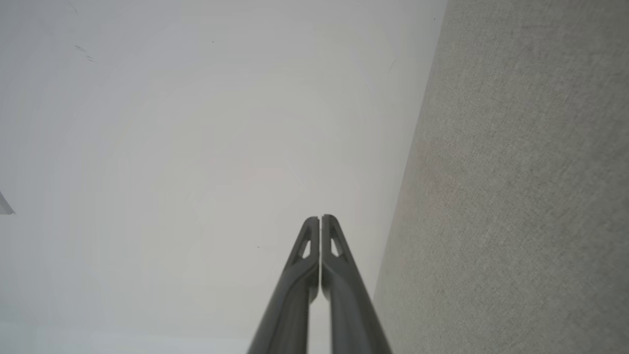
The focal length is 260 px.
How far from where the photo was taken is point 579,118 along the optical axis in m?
0.132

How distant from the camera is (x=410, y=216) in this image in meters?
0.379

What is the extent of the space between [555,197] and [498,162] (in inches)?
2.05

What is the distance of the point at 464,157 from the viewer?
0.240m

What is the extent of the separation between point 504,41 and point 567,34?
0.192 feet

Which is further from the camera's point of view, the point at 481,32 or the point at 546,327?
the point at 481,32

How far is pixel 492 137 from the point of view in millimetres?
201

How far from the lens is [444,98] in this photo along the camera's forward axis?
0.293 meters

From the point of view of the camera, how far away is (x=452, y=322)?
0.796 feet

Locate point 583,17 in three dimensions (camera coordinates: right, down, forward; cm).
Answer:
(14.5, -8.6, 13.0)

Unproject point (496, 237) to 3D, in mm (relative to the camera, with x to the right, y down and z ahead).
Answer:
(136, 45, 189)

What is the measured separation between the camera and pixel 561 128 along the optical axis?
0.466 feet

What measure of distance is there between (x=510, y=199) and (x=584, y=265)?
6.0 centimetres

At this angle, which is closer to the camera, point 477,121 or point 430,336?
point 477,121

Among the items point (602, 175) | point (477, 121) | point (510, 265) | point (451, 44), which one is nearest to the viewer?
point (602, 175)

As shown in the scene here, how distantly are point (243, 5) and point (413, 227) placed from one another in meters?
0.431

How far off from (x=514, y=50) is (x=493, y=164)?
8.4 cm

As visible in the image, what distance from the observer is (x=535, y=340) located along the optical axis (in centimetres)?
15.3

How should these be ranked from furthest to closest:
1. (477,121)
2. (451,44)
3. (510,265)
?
(451,44)
(477,121)
(510,265)

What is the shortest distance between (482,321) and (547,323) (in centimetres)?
6.1

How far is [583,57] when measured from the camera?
0.130m

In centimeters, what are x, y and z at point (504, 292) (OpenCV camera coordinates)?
(13.6, 8.3, 18.0)
